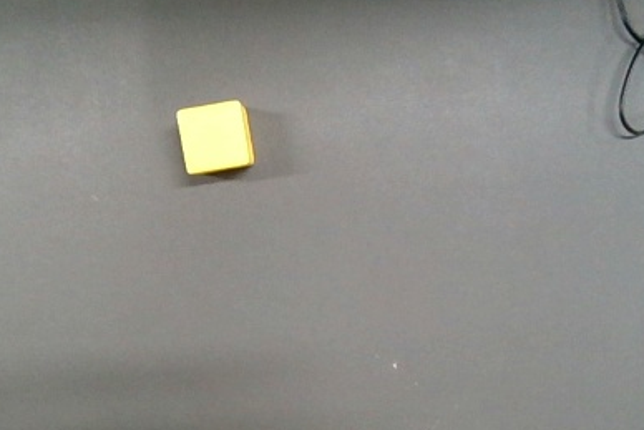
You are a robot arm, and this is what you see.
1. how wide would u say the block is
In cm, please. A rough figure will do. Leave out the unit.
5
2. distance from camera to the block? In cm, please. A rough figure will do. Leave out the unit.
49
